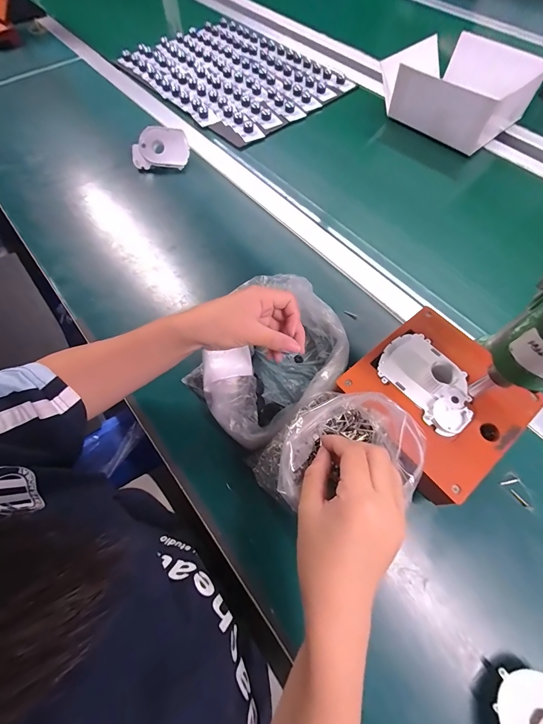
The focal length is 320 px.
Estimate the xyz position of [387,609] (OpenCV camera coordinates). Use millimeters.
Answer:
(109, 231, 317)

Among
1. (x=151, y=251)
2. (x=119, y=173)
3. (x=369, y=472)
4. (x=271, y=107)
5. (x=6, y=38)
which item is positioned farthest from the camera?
(x=6, y=38)

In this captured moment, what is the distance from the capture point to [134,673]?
0.195 metres

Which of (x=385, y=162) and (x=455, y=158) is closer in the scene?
(x=455, y=158)

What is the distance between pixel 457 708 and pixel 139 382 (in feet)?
1.323

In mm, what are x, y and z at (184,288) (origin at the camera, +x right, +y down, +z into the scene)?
(-135, -118, 500)

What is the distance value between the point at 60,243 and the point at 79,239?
0.096ft

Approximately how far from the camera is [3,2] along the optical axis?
0.818 meters

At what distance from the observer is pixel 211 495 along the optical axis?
357 millimetres

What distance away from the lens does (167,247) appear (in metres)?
0.515

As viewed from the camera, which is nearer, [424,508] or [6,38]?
[424,508]

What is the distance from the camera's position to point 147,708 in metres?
0.187

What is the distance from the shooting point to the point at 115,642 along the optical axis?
0.653ft

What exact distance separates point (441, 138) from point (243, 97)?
1.364 feet

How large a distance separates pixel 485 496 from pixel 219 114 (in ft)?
2.591

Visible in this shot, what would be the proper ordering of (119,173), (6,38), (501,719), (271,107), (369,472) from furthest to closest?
(6,38) → (271,107) → (119,173) → (501,719) → (369,472)

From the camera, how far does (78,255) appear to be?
504 millimetres

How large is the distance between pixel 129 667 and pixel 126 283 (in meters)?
0.434

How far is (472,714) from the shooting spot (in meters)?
0.286

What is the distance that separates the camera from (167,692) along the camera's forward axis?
0.654ft

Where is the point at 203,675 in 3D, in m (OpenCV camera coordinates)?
(-0.044, 0.202, 0.222)

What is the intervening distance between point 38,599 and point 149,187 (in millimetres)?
607
